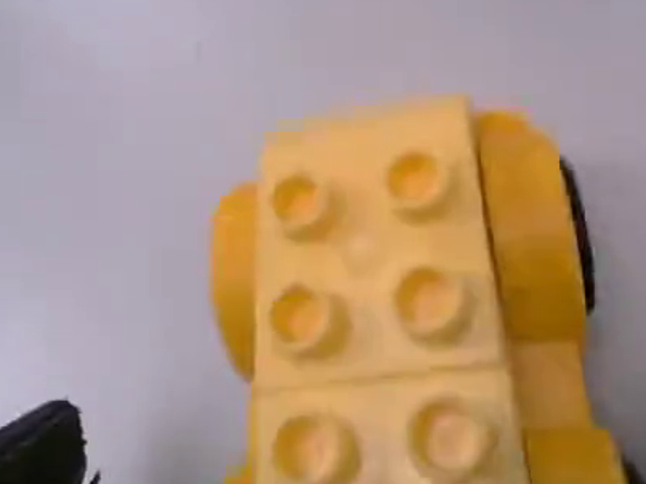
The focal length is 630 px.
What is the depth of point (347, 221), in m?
0.087
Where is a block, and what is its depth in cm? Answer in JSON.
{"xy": [374, 268], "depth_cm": 8.3}
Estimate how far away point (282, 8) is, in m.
0.163
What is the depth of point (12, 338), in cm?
14.1
